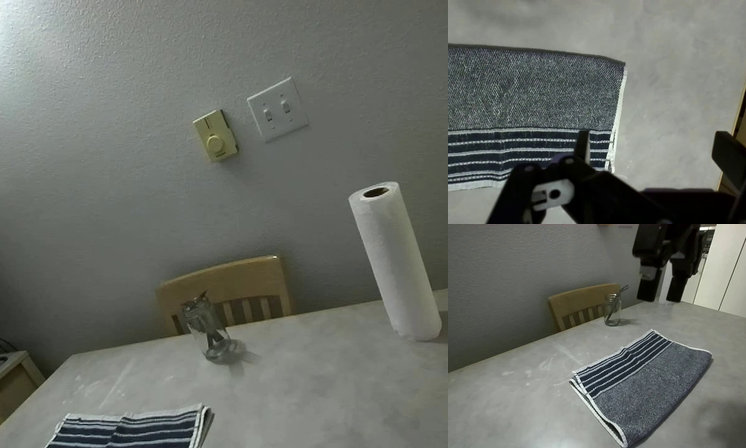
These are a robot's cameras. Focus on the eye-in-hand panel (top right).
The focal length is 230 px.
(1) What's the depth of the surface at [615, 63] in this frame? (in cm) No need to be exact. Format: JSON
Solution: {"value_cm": 40}
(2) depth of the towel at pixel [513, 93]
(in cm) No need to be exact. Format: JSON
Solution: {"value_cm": 39}
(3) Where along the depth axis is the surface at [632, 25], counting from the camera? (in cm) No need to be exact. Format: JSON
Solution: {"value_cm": 40}
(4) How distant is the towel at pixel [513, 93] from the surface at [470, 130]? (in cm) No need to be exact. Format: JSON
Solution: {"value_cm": 9}
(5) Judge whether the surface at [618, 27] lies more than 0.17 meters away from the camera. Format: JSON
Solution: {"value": true}
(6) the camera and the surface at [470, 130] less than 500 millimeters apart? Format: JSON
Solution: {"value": true}
